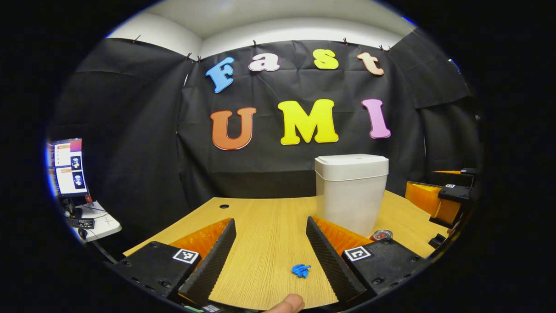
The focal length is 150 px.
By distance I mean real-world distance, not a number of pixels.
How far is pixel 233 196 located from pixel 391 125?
1.163 meters

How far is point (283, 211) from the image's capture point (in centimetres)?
58.8

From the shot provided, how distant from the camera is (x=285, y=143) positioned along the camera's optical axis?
82.7cm

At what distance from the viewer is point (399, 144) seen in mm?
725

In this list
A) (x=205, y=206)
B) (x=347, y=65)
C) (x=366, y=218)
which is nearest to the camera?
(x=366, y=218)

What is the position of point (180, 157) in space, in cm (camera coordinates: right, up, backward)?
(-65.7, -0.3, -83.4)

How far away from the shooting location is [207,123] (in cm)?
85.9

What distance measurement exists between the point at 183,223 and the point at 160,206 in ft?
1.389

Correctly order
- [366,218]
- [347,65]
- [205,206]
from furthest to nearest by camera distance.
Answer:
[347,65], [205,206], [366,218]

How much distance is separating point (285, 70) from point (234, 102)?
0.435 m

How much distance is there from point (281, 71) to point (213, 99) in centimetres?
51.3

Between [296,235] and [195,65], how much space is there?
142.9cm

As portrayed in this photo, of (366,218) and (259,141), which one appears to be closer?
(366,218)

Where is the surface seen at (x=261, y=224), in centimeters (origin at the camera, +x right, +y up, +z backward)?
(-6.0, -27.8, -47.1)

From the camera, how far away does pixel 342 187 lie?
0.990ft

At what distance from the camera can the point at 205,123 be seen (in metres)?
0.858

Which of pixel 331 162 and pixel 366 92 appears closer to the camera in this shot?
pixel 331 162

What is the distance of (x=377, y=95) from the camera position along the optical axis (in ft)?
2.573

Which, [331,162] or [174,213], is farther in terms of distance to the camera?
[174,213]

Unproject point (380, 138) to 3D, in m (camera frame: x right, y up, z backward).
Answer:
(0.676, 0.137, -0.790)

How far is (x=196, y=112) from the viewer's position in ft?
2.788

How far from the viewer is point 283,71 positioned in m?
0.851

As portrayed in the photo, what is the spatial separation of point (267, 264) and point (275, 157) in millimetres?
637
